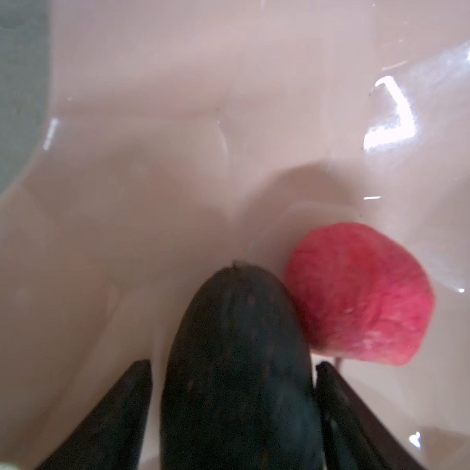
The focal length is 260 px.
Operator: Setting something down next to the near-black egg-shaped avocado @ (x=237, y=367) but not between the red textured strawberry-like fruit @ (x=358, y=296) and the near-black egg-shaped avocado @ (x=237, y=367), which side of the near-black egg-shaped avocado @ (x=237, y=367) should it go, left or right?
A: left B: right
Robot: A
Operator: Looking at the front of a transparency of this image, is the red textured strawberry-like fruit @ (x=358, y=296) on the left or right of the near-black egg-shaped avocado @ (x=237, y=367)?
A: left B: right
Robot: B
